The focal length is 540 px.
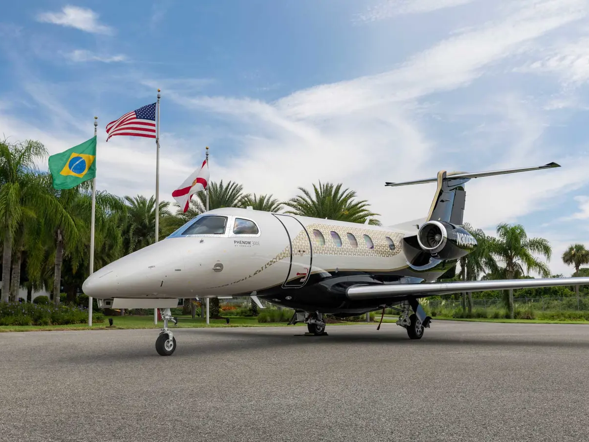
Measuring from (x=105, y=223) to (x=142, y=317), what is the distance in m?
7.54

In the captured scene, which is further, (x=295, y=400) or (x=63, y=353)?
(x=63, y=353)

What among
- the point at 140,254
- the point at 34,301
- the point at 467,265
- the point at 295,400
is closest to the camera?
the point at 295,400

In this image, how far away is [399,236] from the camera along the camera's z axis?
16559mm

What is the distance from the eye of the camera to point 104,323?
24.4m

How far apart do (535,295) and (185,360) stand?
5040 centimetres

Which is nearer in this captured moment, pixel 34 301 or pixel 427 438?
pixel 427 438

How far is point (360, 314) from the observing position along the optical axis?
48.9ft

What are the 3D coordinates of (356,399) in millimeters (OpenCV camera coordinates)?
(645, 1853, 5616)

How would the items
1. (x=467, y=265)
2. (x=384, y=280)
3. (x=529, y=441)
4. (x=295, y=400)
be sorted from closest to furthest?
(x=529, y=441) < (x=295, y=400) < (x=384, y=280) < (x=467, y=265)

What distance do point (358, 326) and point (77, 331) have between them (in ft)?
41.9

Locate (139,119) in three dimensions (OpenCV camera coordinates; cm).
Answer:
(-585, -384, 2040)

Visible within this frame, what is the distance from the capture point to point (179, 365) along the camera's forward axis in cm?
843

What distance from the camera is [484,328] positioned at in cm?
2243

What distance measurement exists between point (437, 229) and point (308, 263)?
5.13 metres

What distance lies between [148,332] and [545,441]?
15.2m

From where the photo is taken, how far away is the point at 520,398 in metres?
5.67

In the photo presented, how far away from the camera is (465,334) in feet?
56.0

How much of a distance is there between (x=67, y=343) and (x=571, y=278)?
12180 mm

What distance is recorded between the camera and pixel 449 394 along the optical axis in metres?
5.86

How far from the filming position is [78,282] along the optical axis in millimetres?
44297

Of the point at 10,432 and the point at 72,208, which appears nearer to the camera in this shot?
the point at 10,432

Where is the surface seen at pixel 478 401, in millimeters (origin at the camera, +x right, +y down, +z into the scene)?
(1853, 1824, 5451)
